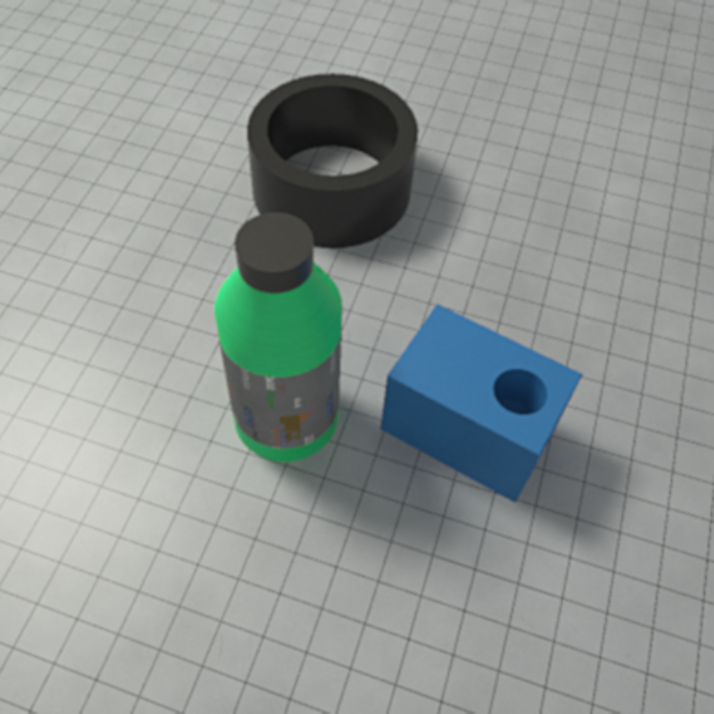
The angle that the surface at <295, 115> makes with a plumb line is 0°.
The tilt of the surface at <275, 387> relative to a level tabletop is 90°.
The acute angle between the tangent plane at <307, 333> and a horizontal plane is 62°.
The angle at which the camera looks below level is 57°.
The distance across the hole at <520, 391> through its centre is 1 inch.
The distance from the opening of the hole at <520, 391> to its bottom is 1 inch.
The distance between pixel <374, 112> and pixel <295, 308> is 9 inches.
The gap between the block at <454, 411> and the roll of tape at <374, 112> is 3 inches.
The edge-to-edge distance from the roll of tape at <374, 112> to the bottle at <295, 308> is 3 inches.
